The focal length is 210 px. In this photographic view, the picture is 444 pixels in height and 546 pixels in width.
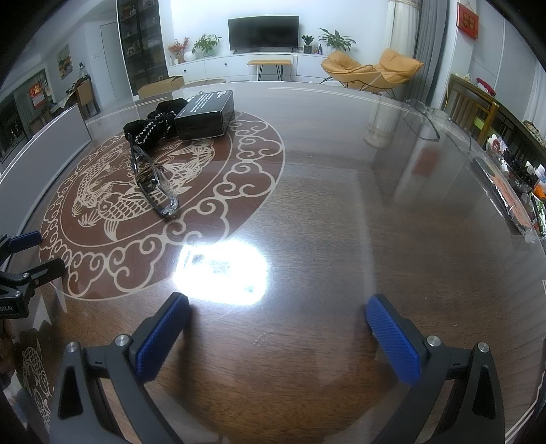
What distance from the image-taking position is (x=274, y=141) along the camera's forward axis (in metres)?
0.217

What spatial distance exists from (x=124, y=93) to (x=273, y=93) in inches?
154.01

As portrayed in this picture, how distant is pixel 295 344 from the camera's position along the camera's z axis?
0.101m

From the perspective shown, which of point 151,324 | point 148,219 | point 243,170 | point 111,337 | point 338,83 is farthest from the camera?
point 338,83

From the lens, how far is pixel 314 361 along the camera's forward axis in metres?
0.096

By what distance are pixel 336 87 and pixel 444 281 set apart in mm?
466

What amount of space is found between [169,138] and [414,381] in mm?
325

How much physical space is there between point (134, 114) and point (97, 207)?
32.8 centimetres

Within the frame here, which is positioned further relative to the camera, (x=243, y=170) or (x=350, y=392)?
(x=243, y=170)

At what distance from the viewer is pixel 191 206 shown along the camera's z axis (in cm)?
16.0

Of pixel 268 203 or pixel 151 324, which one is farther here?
pixel 268 203

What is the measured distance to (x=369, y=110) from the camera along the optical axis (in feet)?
0.999

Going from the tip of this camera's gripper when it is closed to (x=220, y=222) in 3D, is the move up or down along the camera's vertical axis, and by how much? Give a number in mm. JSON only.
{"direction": "up", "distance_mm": 46}

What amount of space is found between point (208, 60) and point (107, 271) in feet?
10.075

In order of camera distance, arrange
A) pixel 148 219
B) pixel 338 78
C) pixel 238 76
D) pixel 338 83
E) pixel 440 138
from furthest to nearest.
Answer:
1. pixel 238 76
2. pixel 338 83
3. pixel 338 78
4. pixel 440 138
5. pixel 148 219

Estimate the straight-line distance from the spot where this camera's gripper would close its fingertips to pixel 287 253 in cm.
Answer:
2.6

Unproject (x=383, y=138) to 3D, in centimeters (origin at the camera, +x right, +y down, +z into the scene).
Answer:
(14.5, -13.0, 23.5)

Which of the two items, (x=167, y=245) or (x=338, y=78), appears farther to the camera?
(x=338, y=78)

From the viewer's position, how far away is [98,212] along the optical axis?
0.160 meters

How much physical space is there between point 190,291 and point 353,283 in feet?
0.331

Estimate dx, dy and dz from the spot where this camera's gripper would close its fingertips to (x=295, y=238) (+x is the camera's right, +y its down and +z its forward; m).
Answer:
(0.012, -0.034, 0.012)

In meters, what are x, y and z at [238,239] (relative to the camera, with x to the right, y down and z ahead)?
(-0.025, 0.003, 0.141)

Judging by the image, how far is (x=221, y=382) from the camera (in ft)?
0.289

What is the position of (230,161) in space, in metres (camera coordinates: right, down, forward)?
(-0.045, -0.074, 0.196)

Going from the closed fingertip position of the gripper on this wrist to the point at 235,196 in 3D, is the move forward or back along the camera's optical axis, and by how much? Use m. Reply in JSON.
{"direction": "forward", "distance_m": 0.036}

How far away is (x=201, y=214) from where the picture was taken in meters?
0.155

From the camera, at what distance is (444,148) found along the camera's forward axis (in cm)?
24.5
